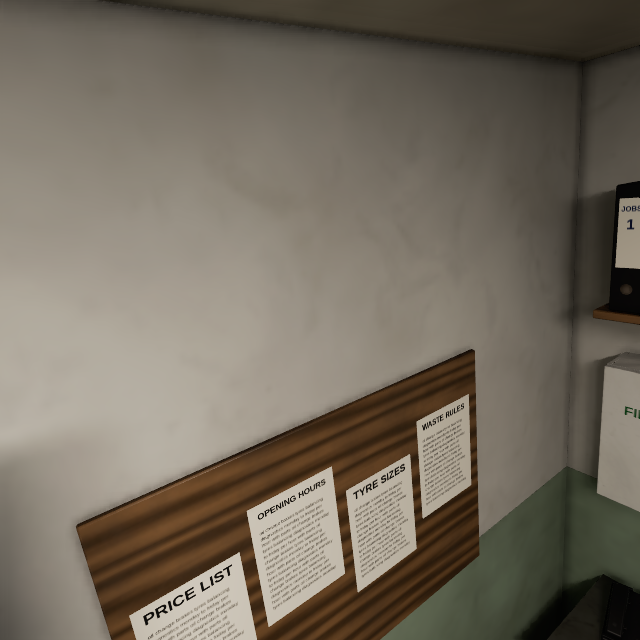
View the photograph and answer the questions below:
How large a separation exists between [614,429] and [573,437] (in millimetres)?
298

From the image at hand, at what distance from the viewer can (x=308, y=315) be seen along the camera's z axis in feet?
2.95

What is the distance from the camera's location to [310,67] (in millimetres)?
815

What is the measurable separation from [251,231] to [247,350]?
8.68 inches

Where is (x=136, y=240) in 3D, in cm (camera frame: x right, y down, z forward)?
(-28.7, -12.4, 69.0)

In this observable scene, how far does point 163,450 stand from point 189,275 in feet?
1.01

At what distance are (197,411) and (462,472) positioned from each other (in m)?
0.84

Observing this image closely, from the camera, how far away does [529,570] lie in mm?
1656

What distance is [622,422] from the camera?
134.7cm

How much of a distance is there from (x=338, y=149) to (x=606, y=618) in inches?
68.01

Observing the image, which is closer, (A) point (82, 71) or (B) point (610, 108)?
(A) point (82, 71)

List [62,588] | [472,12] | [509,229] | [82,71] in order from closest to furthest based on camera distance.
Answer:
[82,71] → [62,588] → [472,12] → [509,229]

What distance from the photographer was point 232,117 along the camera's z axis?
0.75m

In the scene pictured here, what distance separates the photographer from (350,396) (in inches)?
39.40

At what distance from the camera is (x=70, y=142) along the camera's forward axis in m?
0.62

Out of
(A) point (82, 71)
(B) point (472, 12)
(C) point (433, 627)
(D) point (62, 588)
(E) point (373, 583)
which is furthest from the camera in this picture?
(C) point (433, 627)

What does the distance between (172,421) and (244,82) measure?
0.59 m

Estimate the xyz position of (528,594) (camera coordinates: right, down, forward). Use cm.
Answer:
(79.5, 104.7, 168.4)

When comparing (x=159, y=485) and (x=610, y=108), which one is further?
(x=610, y=108)

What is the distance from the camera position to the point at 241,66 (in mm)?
742

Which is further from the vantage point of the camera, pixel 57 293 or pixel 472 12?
pixel 472 12

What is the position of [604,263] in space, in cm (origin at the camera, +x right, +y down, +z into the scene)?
(91.3, -18.1, 141.6)

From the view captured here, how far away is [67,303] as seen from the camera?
2.131 ft
